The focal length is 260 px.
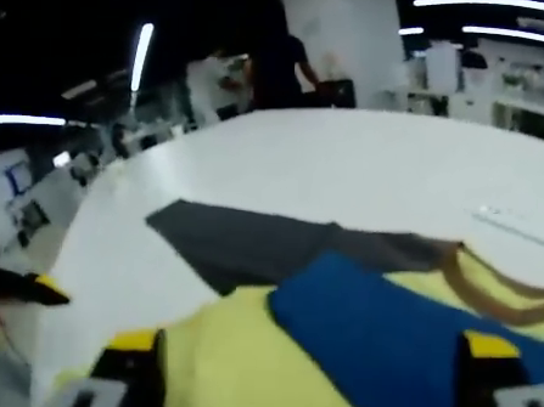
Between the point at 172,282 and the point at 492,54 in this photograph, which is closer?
the point at 172,282

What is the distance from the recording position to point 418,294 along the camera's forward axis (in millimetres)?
170

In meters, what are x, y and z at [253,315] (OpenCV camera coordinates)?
(-0.017, 0.092, 0.197)

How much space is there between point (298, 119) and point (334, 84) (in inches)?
64.43

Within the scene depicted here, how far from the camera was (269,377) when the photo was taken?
0.476ft

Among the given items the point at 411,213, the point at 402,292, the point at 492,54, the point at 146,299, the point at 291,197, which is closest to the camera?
the point at 402,292

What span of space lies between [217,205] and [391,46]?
3241 millimetres

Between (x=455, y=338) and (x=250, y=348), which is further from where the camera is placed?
(x=250, y=348)

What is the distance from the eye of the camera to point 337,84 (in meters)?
2.347

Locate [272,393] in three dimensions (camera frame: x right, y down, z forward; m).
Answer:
(-0.004, 0.123, 0.133)

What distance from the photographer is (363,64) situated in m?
2.372

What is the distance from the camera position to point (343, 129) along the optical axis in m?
0.758

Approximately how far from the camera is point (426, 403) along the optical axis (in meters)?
0.094

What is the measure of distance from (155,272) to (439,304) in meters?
0.307

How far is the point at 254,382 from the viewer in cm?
14.3

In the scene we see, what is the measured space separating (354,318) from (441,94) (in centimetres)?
237.9

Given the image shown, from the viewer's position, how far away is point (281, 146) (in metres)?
0.688

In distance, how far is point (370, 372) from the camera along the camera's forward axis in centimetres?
12.8

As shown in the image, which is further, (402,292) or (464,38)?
(464,38)

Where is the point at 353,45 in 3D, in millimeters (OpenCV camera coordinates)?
(800, -1693, 2223)

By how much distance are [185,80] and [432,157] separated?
540.2 cm

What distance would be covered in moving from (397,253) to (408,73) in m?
2.460

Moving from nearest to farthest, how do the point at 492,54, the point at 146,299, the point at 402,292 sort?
the point at 402,292 < the point at 146,299 < the point at 492,54
